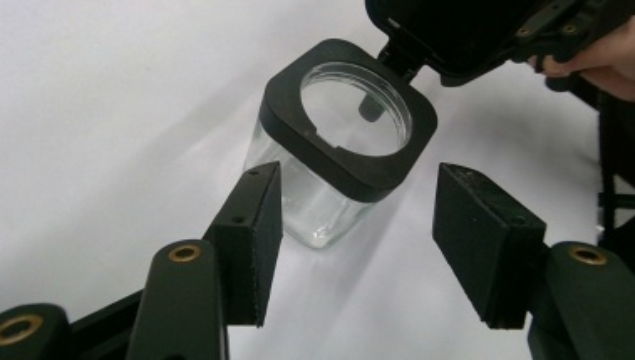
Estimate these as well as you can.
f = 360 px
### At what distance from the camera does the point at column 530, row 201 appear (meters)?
0.298 m

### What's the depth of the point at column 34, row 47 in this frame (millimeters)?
226 mm

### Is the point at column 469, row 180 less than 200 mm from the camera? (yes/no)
yes

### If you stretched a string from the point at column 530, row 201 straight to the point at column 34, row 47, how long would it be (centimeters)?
37.2 cm

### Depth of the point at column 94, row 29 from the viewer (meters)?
0.248 m

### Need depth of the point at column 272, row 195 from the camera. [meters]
0.093 m

